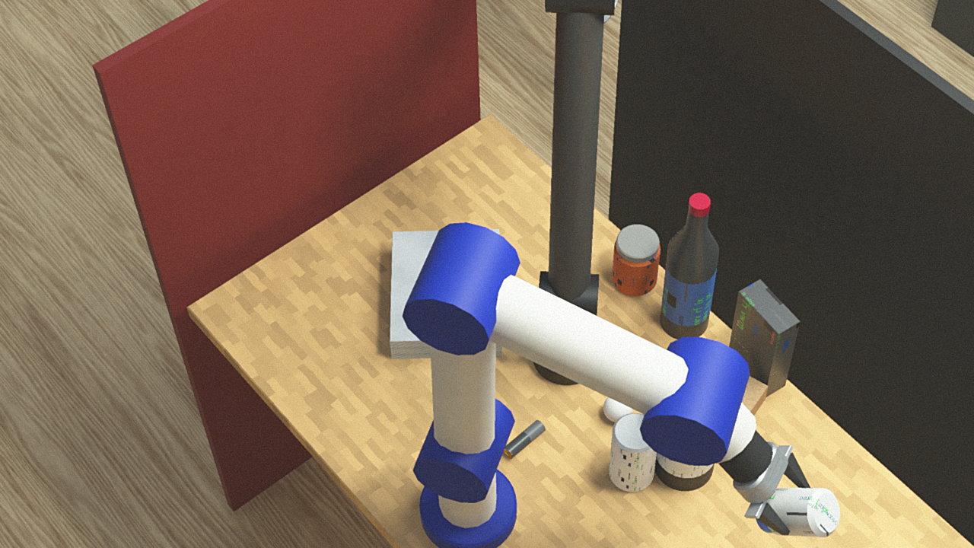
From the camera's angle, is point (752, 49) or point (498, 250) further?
point (752, 49)

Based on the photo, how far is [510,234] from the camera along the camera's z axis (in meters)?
2.72

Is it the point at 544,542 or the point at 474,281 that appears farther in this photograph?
the point at 544,542

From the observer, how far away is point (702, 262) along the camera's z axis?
95.88 inches

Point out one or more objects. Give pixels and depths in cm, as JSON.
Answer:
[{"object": "bottle", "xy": [690, 274], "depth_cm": 244.9}, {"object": "can", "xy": [631, 455], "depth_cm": 234.6}]

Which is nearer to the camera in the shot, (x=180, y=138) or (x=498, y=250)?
(x=498, y=250)

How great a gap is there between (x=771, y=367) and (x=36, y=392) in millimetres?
1673

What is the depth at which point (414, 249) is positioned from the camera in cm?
264.3

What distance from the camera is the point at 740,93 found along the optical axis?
2801 millimetres

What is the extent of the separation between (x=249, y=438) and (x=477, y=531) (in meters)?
0.87

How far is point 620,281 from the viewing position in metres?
2.62

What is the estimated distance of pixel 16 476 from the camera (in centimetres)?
332.0

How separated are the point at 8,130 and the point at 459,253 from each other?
88.13 inches

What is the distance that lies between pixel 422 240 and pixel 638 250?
349 mm

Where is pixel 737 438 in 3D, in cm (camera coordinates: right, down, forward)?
(30.2, 19.7, 200.0)

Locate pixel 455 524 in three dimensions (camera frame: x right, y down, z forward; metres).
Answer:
(-0.045, 0.358, 2.370)

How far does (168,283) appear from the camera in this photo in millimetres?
2649

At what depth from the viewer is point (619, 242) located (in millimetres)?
2576
